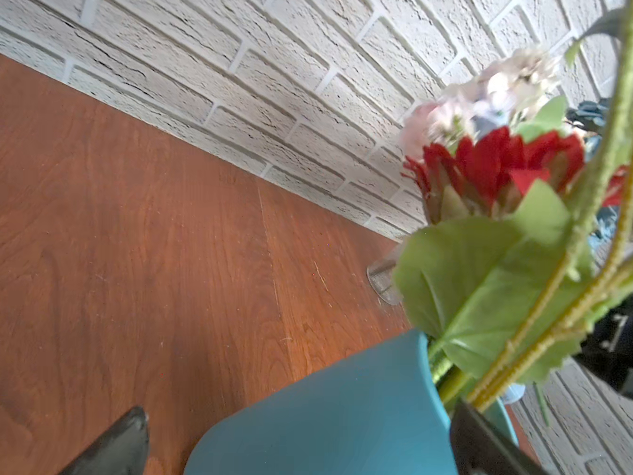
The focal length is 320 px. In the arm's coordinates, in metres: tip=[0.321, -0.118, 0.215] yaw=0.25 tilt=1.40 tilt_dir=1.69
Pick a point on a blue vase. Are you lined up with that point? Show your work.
Blue vase: pixel (344, 441)
Where the gripper would land, going straight down: below the picture
Offset right in the picture ≈ 0.052 m
Offset up in the picture ≈ 0.016 m
Picture right, in the arm's axes = (cos(yaw), sin(yaw)) = (cos(0.25), sin(0.25)) = (0.969, 0.247)
Picture up, in the arm's axes = (-sin(yaw), cos(yaw)) = (-0.247, 0.969)
Move = offset right × picture right + offset up × picture up = 0.052 × (0.969, 0.247) + 0.016 × (-0.247, 0.969) = (0.046, 0.028) m
Goal = tip + move = (0.321, -0.118) + (0.046, 0.028) = (0.367, -0.090) m
Distance to move = √(0.046² + 0.028²) = 0.054 m
Lined up (within 0.02 m)? 0.054 ≥ 0.02, so no
